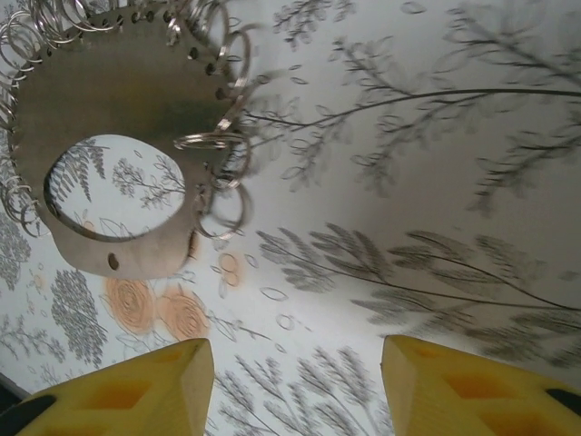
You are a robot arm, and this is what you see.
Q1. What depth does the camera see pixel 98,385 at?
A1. 6.8 centimeters.

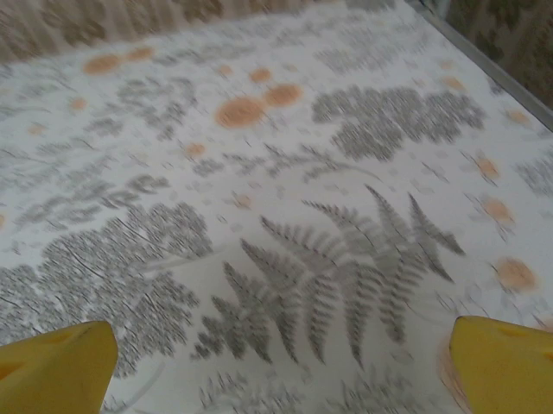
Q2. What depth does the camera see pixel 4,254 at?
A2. 21.5 centimeters.

